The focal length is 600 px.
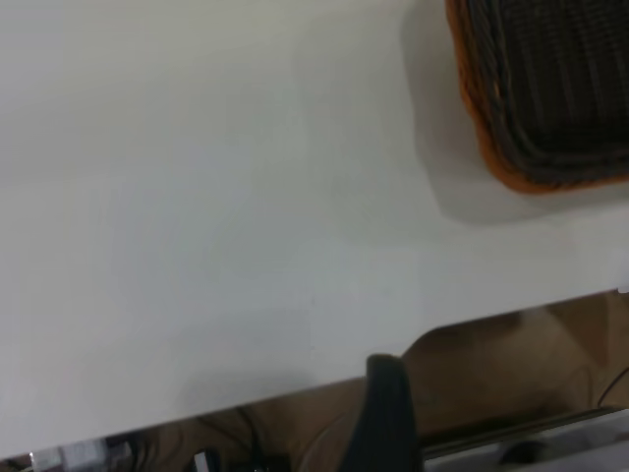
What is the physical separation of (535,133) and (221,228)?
10.01 inches

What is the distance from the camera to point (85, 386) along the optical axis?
455 mm

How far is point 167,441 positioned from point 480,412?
2.011 feet

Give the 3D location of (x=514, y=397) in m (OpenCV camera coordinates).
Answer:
(0.391, 0.314, 1.229)

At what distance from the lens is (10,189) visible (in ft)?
1.578

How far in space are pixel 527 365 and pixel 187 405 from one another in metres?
0.952

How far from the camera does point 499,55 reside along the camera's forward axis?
1.256ft

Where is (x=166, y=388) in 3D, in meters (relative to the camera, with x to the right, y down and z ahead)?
(-0.116, 0.110, 0.456)

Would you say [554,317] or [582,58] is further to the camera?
[554,317]

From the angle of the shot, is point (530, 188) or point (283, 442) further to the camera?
point (283, 442)

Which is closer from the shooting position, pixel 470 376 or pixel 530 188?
pixel 530 188

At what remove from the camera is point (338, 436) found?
1.162m

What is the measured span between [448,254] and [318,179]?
0.397 ft

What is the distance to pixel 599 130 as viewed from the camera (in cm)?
46.4

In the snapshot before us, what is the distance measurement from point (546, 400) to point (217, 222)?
987 mm

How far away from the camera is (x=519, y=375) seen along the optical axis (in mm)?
1236

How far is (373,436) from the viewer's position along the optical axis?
0.093 metres

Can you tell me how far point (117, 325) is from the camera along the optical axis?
46.5 centimetres

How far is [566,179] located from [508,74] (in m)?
0.076

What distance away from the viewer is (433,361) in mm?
1225

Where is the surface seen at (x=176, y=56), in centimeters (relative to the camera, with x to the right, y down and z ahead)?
(-12.1, -15.7, 50.8)
